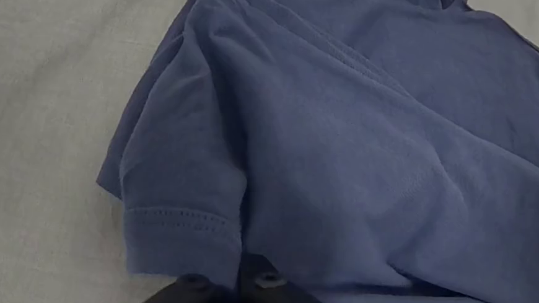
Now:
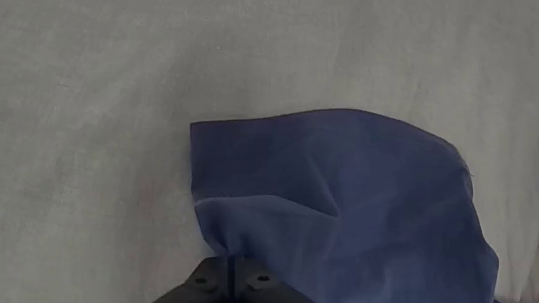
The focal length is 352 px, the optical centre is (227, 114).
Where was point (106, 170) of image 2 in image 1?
[140, 13]
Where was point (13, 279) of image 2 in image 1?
[53, 85]
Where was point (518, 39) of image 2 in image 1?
out of view
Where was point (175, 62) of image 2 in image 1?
out of view
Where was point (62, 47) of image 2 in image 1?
out of view
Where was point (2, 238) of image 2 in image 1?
[48, 57]
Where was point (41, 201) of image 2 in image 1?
[86, 31]
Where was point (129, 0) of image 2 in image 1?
out of view
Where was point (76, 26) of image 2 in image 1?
out of view
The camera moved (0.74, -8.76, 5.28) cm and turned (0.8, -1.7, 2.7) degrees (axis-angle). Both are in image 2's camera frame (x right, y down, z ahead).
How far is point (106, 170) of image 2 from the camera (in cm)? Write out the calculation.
Same point in image 1: (140, 13)
Lens distortion: too large to triangulate
Estimated depth ~ 16.7 cm
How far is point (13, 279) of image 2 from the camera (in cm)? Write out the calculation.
Same point in image 1: (53, 85)
Lens distortion: too large to triangulate
Estimated depth ~ 13.5 cm
